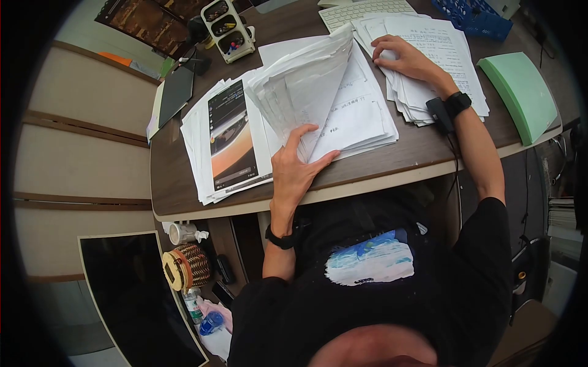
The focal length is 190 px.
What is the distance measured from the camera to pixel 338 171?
0.36m

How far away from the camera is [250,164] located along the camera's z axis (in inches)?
16.39

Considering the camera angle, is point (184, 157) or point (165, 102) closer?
point (184, 157)

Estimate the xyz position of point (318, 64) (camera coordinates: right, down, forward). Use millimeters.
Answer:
(29, -201, 262)

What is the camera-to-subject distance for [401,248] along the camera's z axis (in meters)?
0.28

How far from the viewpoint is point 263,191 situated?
0.42 m

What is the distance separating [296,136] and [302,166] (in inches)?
2.10

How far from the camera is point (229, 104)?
0.45 metres

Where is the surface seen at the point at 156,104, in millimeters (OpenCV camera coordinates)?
(-725, -411, 665)

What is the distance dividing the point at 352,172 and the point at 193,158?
17.32 inches

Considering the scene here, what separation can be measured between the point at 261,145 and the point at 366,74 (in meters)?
0.28

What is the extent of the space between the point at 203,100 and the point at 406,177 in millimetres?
599

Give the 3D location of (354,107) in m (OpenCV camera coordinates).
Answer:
(0.108, -0.160, 0.345)

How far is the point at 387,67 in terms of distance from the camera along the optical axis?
1.027 ft

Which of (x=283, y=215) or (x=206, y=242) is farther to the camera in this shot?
(x=206, y=242)

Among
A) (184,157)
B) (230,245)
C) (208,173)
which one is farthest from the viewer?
(230,245)

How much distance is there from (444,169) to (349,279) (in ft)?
0.91

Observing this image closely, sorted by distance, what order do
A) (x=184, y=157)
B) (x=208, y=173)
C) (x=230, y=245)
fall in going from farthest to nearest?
(x=230, y=245), (x=184, y=157), (x=208, y=173)

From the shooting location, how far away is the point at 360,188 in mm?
346

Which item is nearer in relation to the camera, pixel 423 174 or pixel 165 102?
pixel 423 174

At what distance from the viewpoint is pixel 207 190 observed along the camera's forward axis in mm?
448

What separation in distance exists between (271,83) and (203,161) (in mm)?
326

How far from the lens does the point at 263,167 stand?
0.41 m
